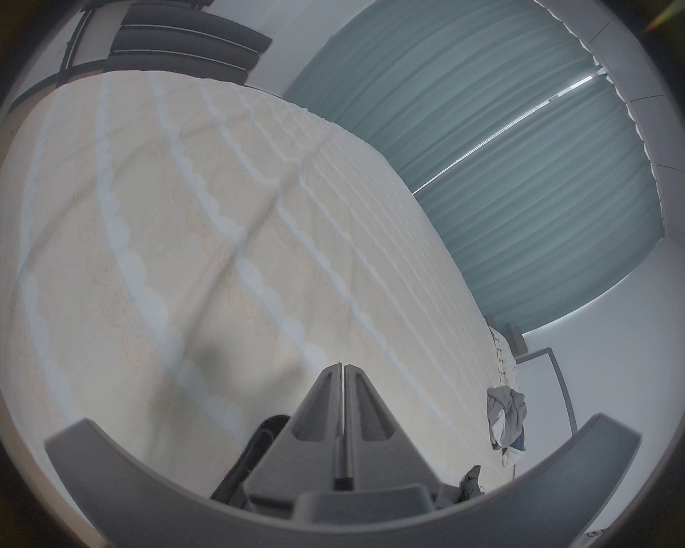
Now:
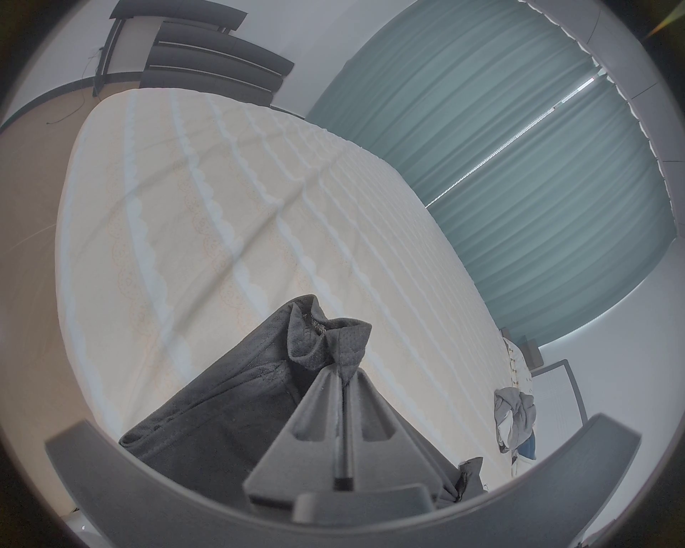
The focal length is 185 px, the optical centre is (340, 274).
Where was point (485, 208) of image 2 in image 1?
[475, 197]
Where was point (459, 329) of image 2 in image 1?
[457, 339]
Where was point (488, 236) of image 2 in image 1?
[477, 225]
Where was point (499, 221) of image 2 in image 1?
[488, 210]
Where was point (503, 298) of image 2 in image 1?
[490, 287]
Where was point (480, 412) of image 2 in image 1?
[476, 420]
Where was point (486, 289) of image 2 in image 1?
[472, 277]
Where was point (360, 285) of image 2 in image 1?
[362, 332]
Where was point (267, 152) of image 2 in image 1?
[226, 143]
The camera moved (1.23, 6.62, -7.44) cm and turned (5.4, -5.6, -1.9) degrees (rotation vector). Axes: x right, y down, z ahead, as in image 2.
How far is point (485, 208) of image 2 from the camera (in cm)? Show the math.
In image 1: (475, 197)
Lens distortion: too large to triangulate
Estimated depth ≈ 111.6 cm
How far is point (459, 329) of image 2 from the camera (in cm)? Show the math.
In image 1: (457, 339)
Lens distortion: too large to triangulate
Estimated depth ≈ 45.0 cm
